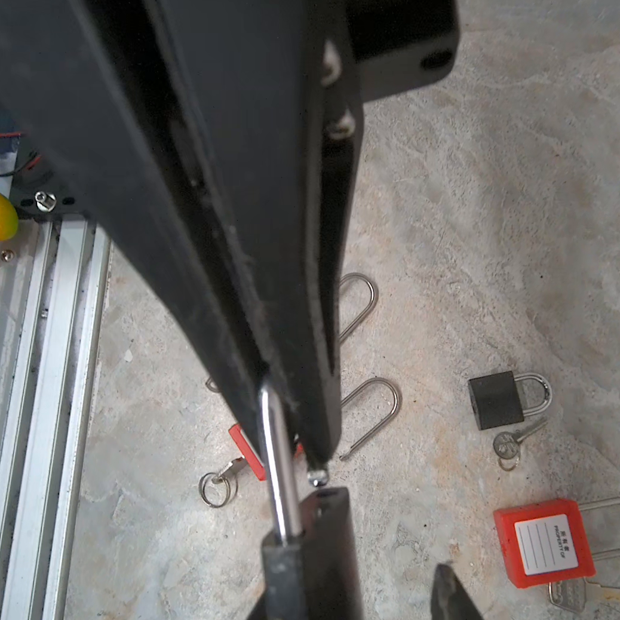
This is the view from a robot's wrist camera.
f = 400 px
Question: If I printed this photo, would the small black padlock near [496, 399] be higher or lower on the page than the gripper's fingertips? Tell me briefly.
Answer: In the photo, the small black padlock near [496, 399] appears higher than the gripper's fingertips.

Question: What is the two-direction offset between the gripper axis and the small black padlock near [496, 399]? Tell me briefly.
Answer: Shift 9.3 centimeters right and 5.1 centimeters down.

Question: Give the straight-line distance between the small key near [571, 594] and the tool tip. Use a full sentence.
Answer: From the fingertips, the distance to the small key near [571, 594] comes to 21.6 centimeters.

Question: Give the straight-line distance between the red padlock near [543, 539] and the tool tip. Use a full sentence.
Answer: From the fingertips, the distance to the red padlock near [543, 539] comes to 18.4 centimeters.

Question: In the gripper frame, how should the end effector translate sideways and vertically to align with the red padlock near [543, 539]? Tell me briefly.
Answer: Shift 11.2 centimeters right and 10.5 centimeters down.

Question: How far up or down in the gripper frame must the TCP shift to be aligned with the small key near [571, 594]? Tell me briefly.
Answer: The gripper should go 14.0 centimeters down.

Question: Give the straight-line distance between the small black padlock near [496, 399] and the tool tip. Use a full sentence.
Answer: From the fingertips, the distance to the small black padlock near [496, 399] comes to 19.0 centimeters.

